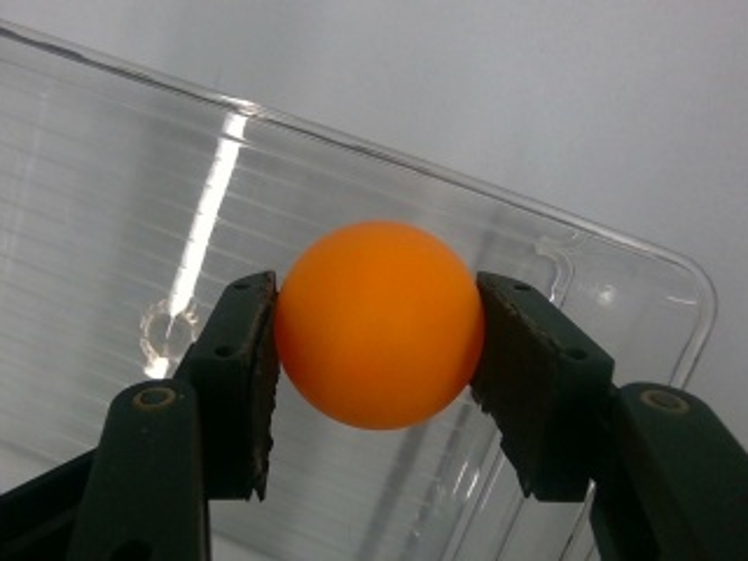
<question>Planning a pinch grasp on the orange ball at (377,323): how wide is it? [inches]</question>
<answer>1.4 in</answer>
